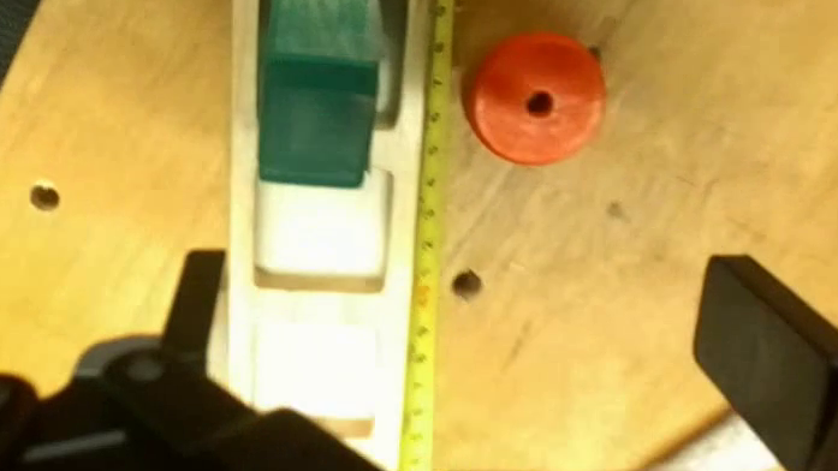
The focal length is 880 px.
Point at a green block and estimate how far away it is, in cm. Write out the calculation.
Pixel: (322, 39)
Endpoints: (259, 80), (377, 88)
Size in the image = sqrt((377 - 259)^2 + (88 - 80)^2) = 118 px
Physical size ≈ 2.9 cm
Depth = focal length * physical size / size in the image = 880 * 2.9 / 118 = 21.6 cm
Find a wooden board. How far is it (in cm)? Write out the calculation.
Pixel: (316, 339)
Endpoints: (230, 194), (415, 206)
Size in the image = sqrt((415 - 230)^2 + (206 - 194)^2) = 185 px
Physical size ≈ 5.5 cm
Depth = focal length * physical size / size in the image = 880 * 5.5 / 185 = 26.2 cm
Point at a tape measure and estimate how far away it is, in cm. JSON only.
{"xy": [439, 72], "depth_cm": 24.5}
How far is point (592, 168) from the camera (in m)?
0.261
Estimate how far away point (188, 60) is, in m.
0.255
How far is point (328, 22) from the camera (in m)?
0.216
